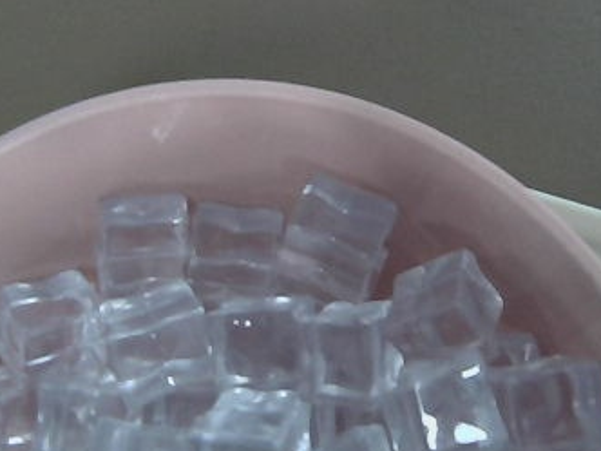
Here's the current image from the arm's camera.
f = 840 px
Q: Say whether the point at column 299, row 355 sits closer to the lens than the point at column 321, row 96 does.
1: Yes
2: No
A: 2
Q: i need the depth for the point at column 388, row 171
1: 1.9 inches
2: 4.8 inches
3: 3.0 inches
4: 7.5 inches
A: 4
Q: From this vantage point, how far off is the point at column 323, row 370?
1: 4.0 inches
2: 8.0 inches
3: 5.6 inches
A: 2
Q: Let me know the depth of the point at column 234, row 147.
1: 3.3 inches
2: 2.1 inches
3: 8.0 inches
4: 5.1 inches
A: 3
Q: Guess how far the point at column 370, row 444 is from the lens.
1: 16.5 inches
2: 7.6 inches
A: 2
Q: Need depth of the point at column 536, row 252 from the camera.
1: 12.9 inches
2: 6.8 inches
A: 2
